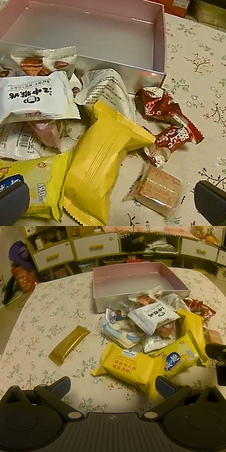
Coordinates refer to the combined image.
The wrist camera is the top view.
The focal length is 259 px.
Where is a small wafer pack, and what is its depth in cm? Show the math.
Position in the image: (157, 189)
Opposite edges: (148, 208), (165, 172)
Size in pixels = sqrt((165 - 148)**2 + (208 - 172)**2) = 40 px
Real size ~ 4.0 cm
Depth = focal length * real size / size in pixels = 259 * 4.0 / 40 = 25.9 cm
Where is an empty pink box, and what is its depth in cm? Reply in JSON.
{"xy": [160, 33], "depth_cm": 39.6}
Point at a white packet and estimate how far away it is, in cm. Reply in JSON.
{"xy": [30, 99], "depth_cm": 22.9}
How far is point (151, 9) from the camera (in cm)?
43.7
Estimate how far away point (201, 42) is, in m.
0.458
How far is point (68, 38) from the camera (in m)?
0.396
